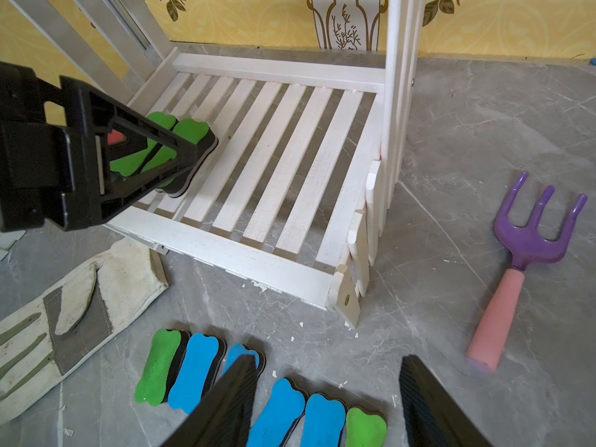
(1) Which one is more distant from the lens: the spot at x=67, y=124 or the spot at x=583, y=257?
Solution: The spot at x=583, y=257
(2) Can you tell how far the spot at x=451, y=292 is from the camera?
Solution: 0.266 m
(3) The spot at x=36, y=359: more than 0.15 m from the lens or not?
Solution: Yes
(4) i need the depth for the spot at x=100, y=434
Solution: 0.309 m
